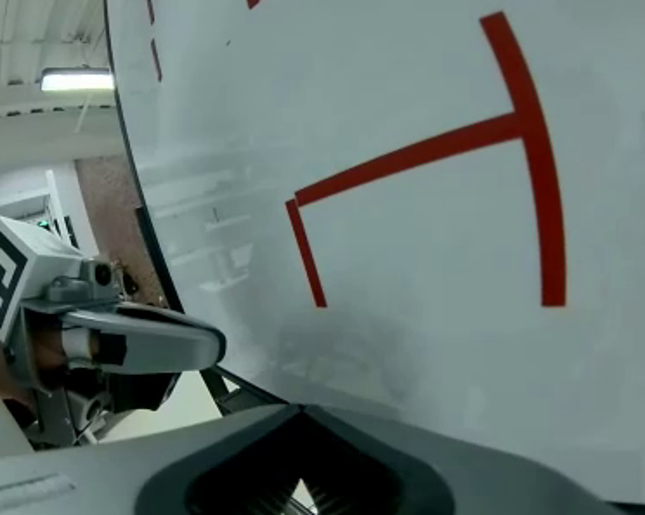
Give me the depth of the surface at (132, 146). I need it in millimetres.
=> About 374 millimetres
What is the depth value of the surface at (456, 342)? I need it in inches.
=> About 5.1 inches
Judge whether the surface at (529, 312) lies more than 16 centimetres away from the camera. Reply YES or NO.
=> NO
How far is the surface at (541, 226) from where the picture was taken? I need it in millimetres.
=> About 90 millimetres
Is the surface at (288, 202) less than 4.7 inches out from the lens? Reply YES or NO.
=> NO
